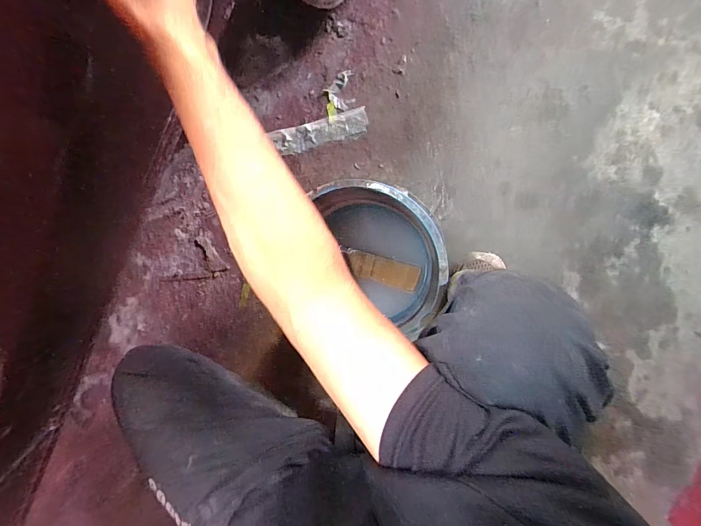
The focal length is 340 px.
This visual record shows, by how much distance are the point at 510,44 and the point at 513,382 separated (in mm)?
720

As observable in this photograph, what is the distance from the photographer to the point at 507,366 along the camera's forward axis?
228mm

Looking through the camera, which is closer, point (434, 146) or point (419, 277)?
point (419, 277)

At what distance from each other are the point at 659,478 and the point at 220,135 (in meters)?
0.97

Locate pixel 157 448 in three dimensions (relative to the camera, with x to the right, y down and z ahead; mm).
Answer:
(-284, 272, 501)

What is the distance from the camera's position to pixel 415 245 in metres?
0.63

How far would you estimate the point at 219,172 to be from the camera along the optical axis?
10.81 inches

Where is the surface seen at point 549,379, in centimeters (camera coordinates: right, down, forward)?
(13.2, 7.7, 22.6)

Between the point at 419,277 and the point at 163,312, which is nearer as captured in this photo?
the point at 419,277

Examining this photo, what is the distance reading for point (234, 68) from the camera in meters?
0.77

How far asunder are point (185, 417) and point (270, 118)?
24.83 inches

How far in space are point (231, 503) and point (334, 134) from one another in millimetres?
691

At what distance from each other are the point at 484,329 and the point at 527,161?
56.8cm

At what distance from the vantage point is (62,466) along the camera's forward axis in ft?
3.15

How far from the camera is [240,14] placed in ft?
2.45

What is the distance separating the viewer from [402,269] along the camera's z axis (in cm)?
64.0

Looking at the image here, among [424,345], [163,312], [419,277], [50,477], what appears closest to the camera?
[424,345]

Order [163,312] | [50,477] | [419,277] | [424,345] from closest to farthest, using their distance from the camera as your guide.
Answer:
[424,345]
[419,277]
[163,312]
[50,477]

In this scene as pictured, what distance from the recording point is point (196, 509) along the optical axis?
46.6 centimetres

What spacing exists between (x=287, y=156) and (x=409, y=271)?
1.278ft

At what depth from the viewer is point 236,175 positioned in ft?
0.89

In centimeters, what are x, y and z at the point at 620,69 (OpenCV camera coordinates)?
(52.3, -37.5, 65.9)

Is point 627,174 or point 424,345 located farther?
point 627,174
